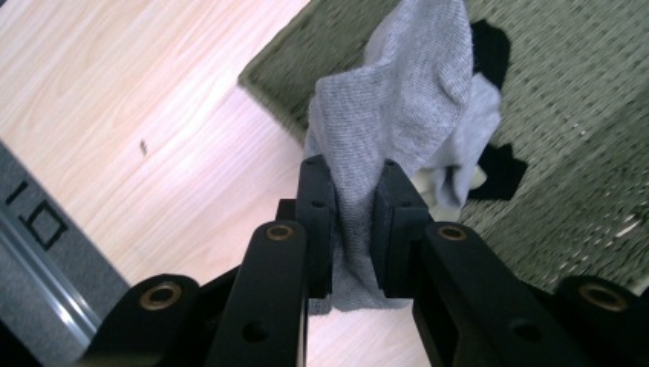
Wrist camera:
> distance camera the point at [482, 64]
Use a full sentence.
The range from the camera to the point at [482, 64] is 29.5 centimetres.
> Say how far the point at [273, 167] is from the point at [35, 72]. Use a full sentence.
Measured point to point, the point at [273, 167] and the point at [35, 72] are 27.4 centimetres apart.
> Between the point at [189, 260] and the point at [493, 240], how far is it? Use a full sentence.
The distance from the point at [493, 240] to the point at [189, 260] is 29.8 centimetres.
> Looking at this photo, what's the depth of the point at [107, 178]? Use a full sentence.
The point at [107, 178] appears at a camera distance of 34.4 centimetres.
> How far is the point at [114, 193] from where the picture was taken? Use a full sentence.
The camera is separated from the point at [114, 193] by 34.4 centimetres.
